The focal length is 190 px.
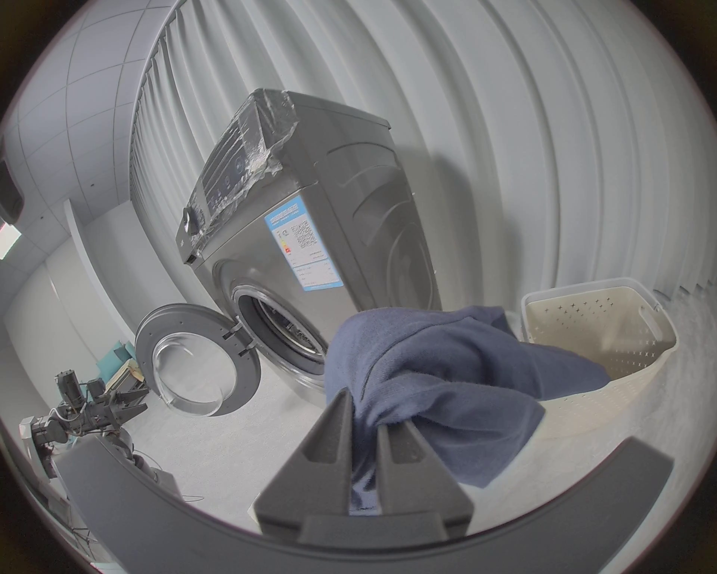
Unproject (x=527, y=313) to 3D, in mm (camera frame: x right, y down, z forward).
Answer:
(412, 65, 383)

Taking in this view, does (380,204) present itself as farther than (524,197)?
No

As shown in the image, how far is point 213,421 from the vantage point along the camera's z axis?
32.88 inches

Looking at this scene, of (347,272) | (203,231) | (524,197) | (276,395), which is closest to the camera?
(347,272)

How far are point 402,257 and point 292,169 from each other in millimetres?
250

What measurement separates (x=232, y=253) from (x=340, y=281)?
0.723 feet

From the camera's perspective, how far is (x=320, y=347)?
356mm

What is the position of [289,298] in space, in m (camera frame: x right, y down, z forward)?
(-0.114, 0.020, 0.310)

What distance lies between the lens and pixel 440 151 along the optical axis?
1.672ft

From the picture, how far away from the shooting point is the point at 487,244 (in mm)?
574

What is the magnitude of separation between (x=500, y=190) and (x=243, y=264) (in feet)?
2.538

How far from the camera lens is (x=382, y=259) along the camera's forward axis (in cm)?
29.0

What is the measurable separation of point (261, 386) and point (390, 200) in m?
1.170

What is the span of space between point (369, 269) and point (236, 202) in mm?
194

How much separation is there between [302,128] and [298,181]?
67 millimetres

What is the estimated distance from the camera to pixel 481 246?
574 millimetres

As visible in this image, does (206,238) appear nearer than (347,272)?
No

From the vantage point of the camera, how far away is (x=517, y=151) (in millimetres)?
404

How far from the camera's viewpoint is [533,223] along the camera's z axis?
0.482 m

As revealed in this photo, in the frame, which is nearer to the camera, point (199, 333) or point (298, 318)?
point (298, 318)

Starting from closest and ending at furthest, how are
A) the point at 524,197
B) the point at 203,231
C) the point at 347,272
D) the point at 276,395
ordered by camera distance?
1. the point at 347,272
2. the point at 203,231
3. the point at 524,197
4. the point at 276,395

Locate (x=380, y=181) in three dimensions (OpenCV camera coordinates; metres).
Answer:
(0.037, -0.187, 0.318)

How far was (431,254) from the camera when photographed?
0.680 meters
